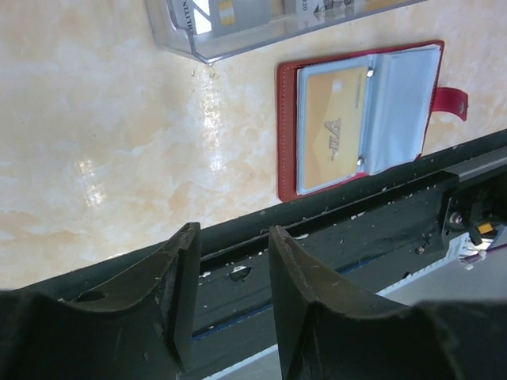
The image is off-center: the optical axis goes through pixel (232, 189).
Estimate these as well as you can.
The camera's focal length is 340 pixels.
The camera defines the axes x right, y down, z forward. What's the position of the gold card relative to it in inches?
(2.8, -2.8, 9.5)
